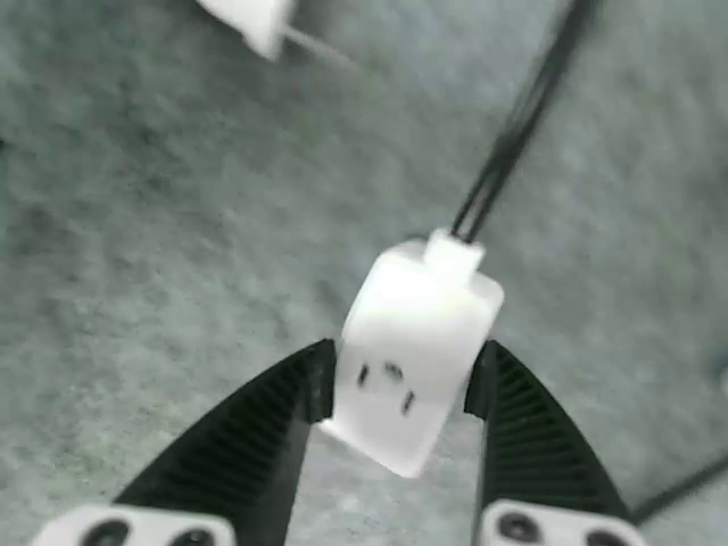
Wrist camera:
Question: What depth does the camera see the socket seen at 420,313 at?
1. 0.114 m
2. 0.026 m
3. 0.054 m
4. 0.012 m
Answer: 1. 0.114 m

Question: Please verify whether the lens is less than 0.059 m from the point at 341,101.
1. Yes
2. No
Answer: 2. No

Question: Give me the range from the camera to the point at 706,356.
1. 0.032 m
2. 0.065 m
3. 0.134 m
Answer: 3. 0.134 m

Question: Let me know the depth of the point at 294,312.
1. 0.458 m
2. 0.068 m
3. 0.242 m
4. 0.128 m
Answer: 4. 0.128 m

